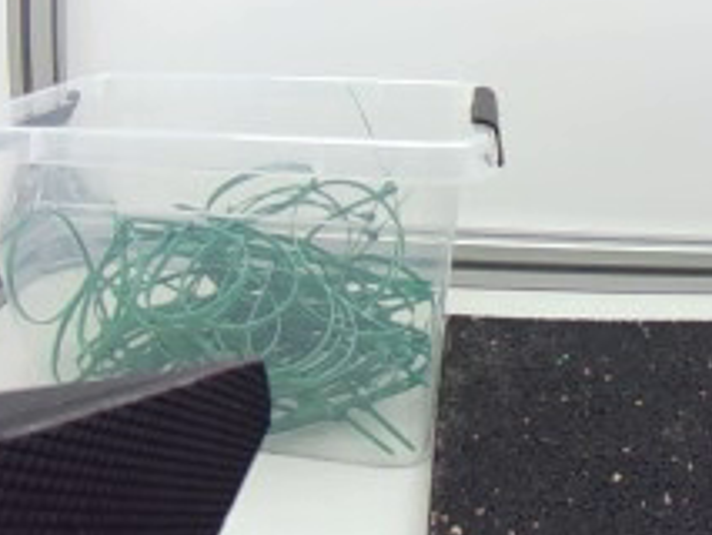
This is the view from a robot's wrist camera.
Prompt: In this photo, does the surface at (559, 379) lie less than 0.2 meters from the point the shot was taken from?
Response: Nope.

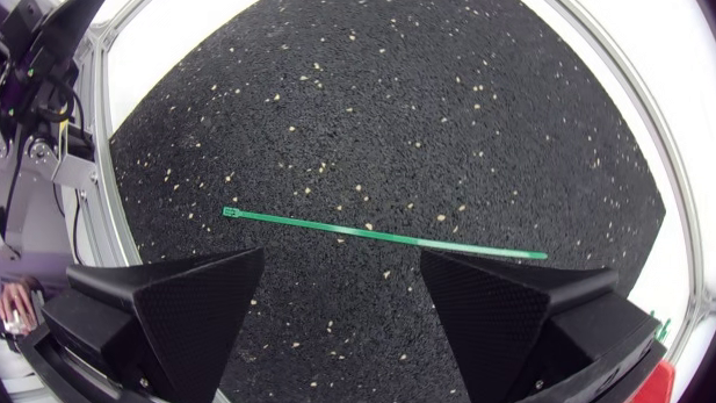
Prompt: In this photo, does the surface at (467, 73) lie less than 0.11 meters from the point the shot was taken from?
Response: Nope.

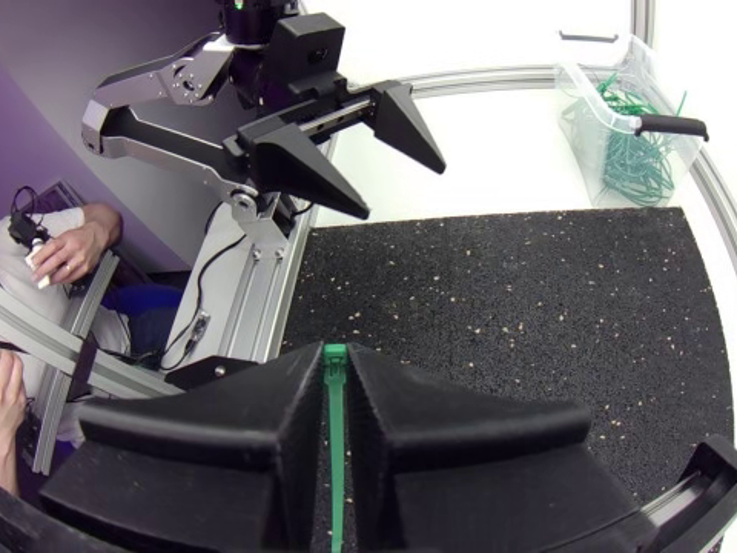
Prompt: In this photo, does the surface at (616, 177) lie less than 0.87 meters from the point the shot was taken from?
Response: Yep.

